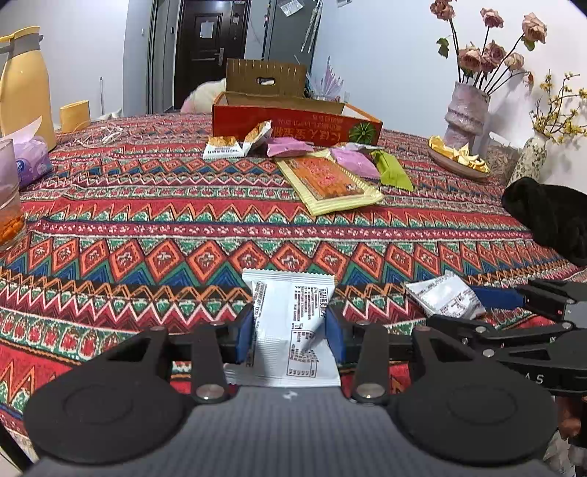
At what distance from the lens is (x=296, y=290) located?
6.60 inches

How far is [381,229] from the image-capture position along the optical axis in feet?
0.95

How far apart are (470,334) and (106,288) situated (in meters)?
0.26

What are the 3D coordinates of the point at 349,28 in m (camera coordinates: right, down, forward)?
(0.456, -1.715, 1.645)

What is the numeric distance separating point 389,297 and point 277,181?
0.21 meters

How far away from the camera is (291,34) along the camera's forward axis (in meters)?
2.37

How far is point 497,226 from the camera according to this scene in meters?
0.36

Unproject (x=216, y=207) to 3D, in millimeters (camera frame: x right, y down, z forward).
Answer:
(-80, -40, 284)

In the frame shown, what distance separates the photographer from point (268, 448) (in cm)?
4.1

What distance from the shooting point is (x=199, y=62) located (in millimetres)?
3671

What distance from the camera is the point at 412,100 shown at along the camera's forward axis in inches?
43.66

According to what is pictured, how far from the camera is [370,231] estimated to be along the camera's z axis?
28.3cm

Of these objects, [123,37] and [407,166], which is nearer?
[407,166]

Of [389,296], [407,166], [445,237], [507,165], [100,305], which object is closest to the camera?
[100,305]

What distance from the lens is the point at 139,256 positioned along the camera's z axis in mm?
207

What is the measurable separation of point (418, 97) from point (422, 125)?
15.2cm

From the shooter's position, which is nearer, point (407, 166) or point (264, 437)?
point (264, 437)

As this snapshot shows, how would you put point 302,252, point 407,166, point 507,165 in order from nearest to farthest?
point 302,252, point 407,166, point 507,165

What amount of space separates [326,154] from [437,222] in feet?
0.68

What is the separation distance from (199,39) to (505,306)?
16.509 feet

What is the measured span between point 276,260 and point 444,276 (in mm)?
144

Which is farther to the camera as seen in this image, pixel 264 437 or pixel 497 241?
pixel 497 241

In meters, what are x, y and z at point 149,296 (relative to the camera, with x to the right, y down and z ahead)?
(-0.103, 0.038, 0.177)
